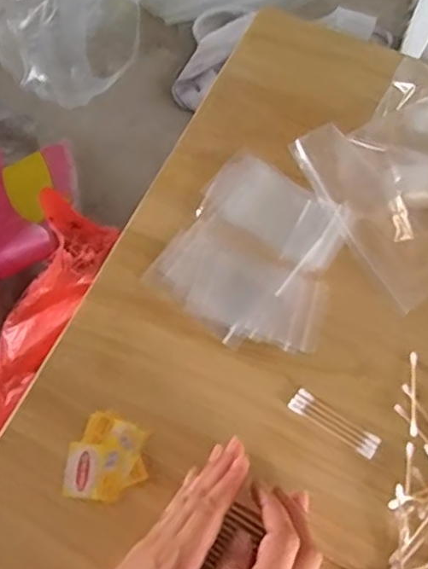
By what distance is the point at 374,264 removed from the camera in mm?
607

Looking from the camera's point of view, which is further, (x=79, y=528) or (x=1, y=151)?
(x=1, y=151)

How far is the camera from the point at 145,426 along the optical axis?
53.8 cm

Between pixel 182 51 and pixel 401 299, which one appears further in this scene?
pixel 182 51

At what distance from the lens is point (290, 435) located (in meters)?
0.543

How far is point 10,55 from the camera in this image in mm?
1292

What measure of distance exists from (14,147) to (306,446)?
2.508 feet

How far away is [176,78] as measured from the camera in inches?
54.70

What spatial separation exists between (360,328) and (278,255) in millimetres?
95

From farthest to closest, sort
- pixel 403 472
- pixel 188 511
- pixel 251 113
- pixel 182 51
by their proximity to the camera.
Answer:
1. pixel 182 51
2. pixel 251 113
3. pixel 403 472
4. pixel 188 511

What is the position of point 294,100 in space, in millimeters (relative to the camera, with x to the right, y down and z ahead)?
(85, -195, 673)

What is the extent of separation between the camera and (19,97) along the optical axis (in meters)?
1.216

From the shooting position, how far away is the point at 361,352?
0.581m

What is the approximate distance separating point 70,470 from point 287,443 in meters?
0.171

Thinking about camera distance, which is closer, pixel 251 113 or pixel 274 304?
pixel 274 304

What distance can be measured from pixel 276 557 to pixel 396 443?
0.158m

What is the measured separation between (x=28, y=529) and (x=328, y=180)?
0.388 metres

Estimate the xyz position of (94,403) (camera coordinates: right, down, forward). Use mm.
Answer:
(-98, 96, 538)

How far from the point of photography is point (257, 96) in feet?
2.202

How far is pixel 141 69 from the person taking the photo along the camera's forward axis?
1.374 m

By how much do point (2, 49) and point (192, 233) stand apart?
92.0cm

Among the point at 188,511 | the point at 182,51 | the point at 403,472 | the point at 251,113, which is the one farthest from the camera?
the point at 182,51

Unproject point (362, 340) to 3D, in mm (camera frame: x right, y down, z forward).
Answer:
(127, 46, 584)
